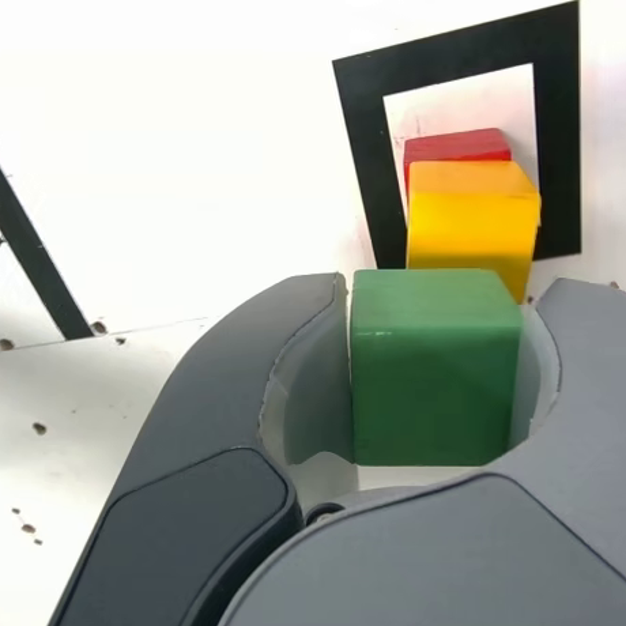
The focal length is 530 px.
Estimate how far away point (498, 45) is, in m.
0.21
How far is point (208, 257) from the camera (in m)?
0.27
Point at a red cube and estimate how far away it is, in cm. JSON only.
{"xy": [481, 143], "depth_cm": 20.7}
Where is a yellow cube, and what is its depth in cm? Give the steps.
Position in the image: (475, 210)
Opposite edges: (409, 229), (535, 232)
Size in pixels = sqrt((535 - 409)^2 + (232 - 229)^2) = 126 px
Actual size: about 3.9 cm
Depth = focal length * actual size / size in pixels = 530 * 3.9 / 126 = 16.4 cm
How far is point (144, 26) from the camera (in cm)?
21.9
